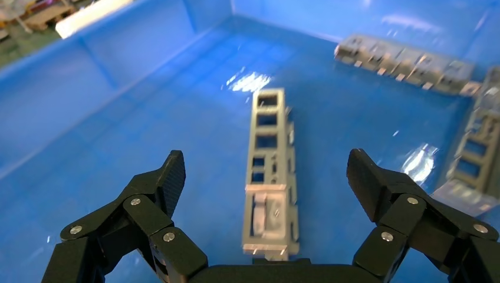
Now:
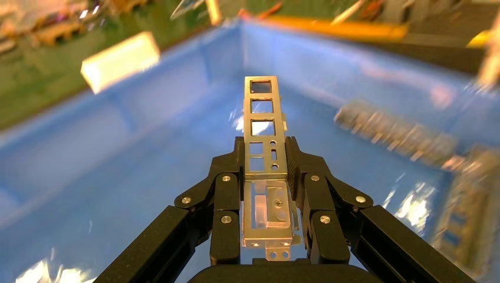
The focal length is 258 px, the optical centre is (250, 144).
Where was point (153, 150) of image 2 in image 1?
[136, 104]
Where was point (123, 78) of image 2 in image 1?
[92, 23]
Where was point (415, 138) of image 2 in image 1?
[426, 67]
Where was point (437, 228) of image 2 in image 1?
[450, 158]
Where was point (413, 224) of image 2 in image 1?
[423, 157]
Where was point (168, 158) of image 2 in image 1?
[152, 111]
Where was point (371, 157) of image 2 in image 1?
[375, 92]
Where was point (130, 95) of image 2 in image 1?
[102, 44]
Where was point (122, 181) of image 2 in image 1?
[104, 138]
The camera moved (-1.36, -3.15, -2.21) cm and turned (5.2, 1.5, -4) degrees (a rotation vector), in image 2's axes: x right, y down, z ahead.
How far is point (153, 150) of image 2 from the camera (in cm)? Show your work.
Match in image 1: (136, 104)
Lens distortion: small
Without the rotation = (136, 104) rotated by (-5.2, -1.5, 4) degrees = (131, 119)
Shift in y = 119 - 150 = -31 px
Pixels from centre = 119 - 144 = -25 px
Depth = (focal length * move down - pixels from centre * move ahead) / shift = (258 * (-3.15) - (-25) * (-2.21)) / (-31) = (-812.7 - 55.25) / (-31) = -867.95 / (-31) = 28.0 cm
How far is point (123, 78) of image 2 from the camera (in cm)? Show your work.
Match in image 1: (92, 23)
Lens distortion: small
Without the rotation = (92, 23) rotated by (-5.2, -1.5, 4) degrees = (97, 38)
Shift in y = 38 - 78 = -40 px
Pixels from centre = 38 - 144 = -106 px
Depth = (focal length * move down - pixels from centre * move ahead) / shift = (258 * (-3.15) - (-106) * (-2.21)) / (-40) = (-812.7 - 234.26) / (-40) = -1046.96 / (-40) = 26.2 cm
